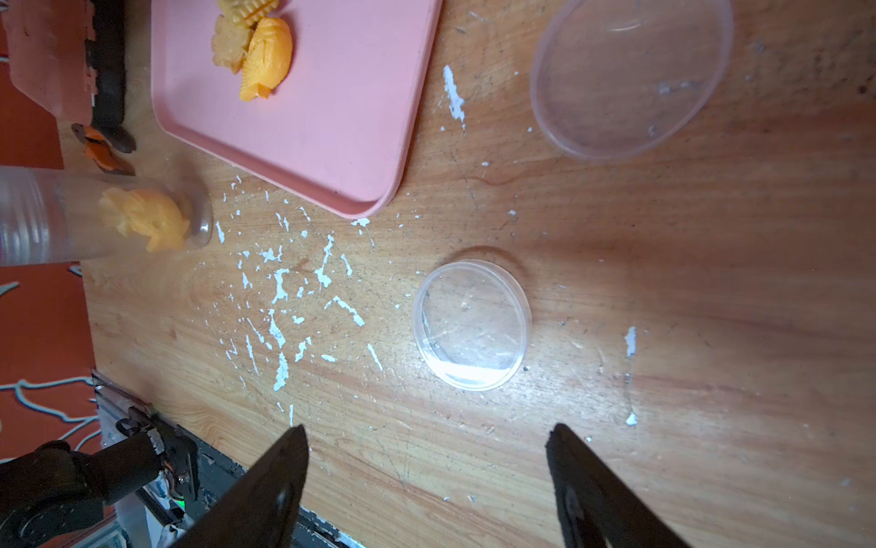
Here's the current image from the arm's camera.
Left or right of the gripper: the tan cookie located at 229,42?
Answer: Left
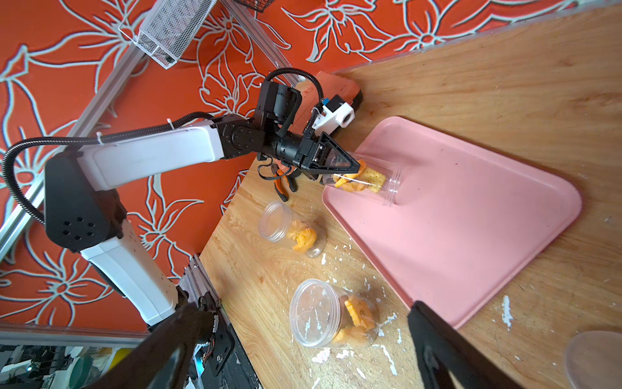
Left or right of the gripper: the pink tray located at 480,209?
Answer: Right
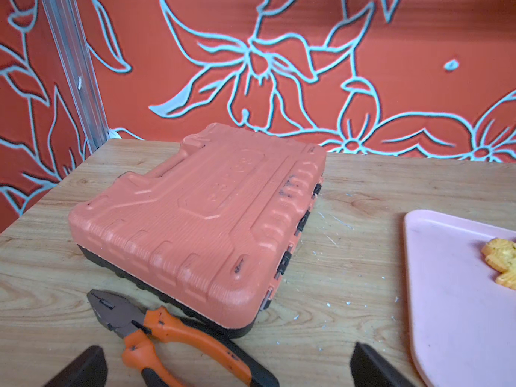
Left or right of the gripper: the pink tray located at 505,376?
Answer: Right
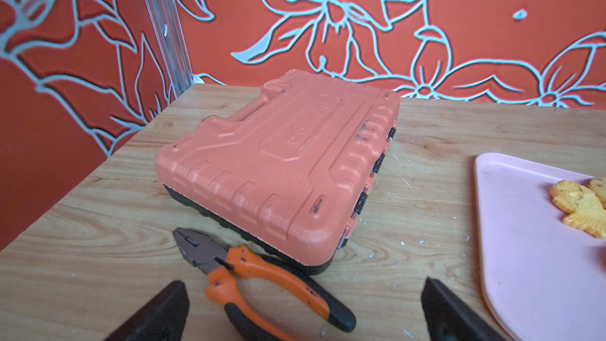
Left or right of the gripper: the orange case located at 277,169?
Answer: Left
